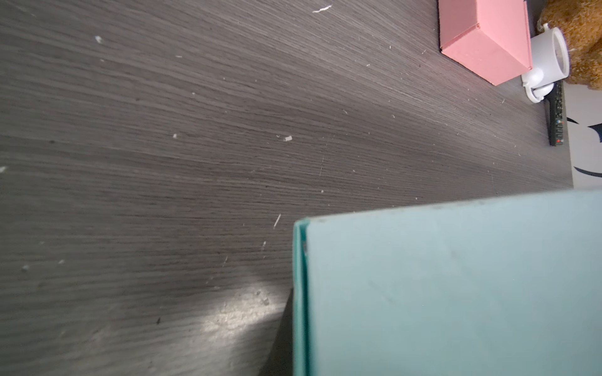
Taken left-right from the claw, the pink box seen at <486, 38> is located 8 in to the right.
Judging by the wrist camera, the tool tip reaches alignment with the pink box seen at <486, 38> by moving up.
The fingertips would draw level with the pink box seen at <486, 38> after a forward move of 9 in.
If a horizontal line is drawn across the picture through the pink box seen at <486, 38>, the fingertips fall below it.
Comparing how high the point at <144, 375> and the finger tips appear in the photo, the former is lower.
